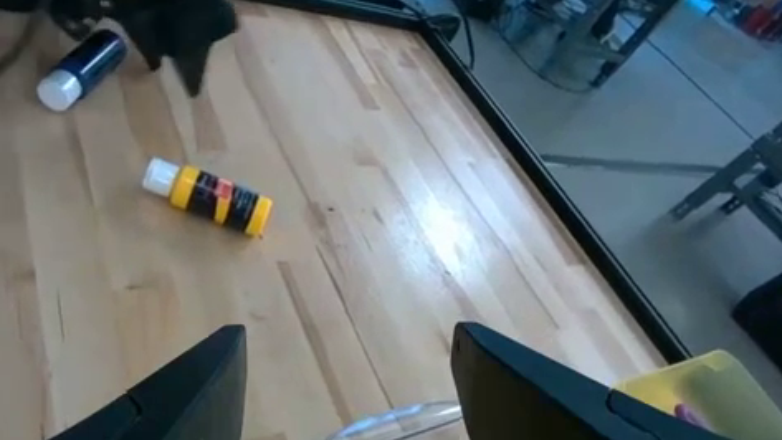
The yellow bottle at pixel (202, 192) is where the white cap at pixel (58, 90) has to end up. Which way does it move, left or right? right
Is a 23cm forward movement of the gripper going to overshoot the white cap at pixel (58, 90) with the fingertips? No
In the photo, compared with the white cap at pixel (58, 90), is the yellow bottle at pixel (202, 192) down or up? down
